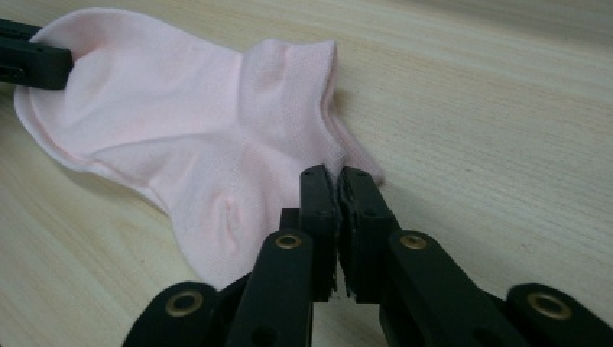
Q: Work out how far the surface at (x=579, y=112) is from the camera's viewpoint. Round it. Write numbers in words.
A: eleven centimetres
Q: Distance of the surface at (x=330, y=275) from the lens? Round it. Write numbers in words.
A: seven centimetres
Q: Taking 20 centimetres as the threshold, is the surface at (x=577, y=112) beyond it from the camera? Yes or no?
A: no
